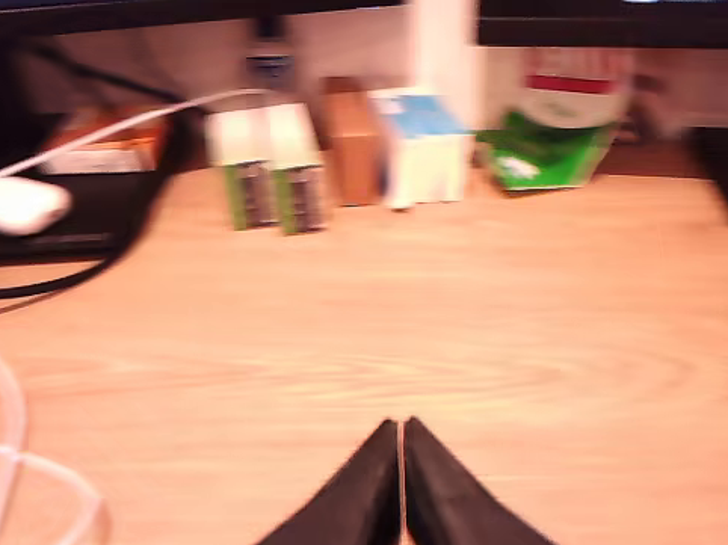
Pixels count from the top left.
Could you check which is nearer to the camera, the spot at <178, 414> or the spot at <212, 76>? Answer in a sentence.
The spot at <178, 414> is nearer.

Could you check which is nearer to the camera, the spot at <697, 175> or the spot at <361, 438>? Answer in a sentence.
The spot at <361, 438> is nearer.

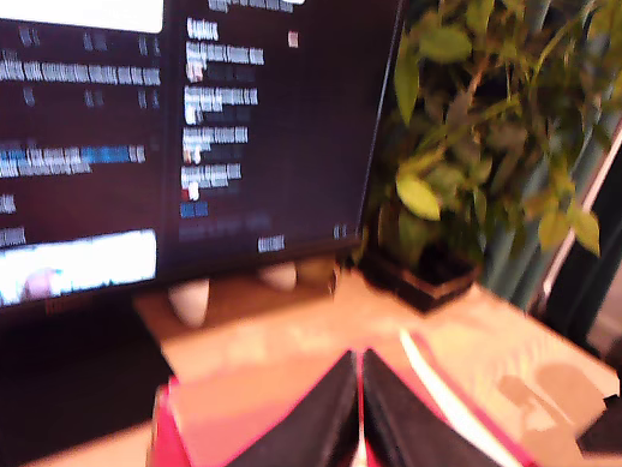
Could you check which is nearer to the camera, the spot at <502, 168> or the spot at <257, 89>? Answer in a sentence.
The spot at <257, 89> is nearer.

Could you check which is nearer to the camera, the spot at <431, 235> or the spot at <490, 442>? Answer in a sentence.
The spot at <490, 442> is nearer.

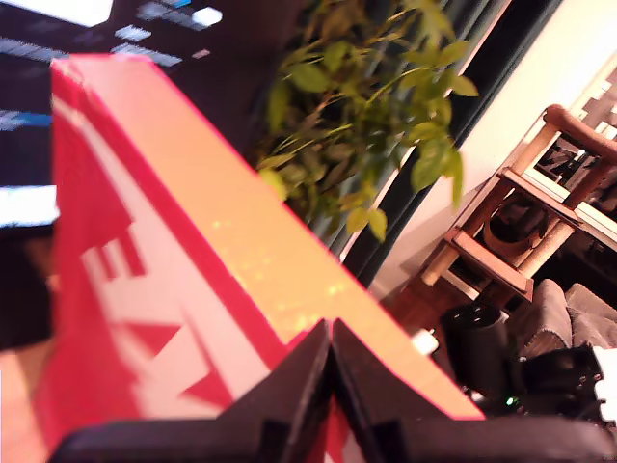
Could you check which is nearer to the camera, the spot at <35, 391> or the spot at <392, 331>? Answer in a sentence.
The spot at <392, 331> is nearer.

Could you check which is nearer to the camera, the spot at <269, 320> or the spot at <47, 345>? Answer in a sentence.
The spot at <269, 320> is nearer.

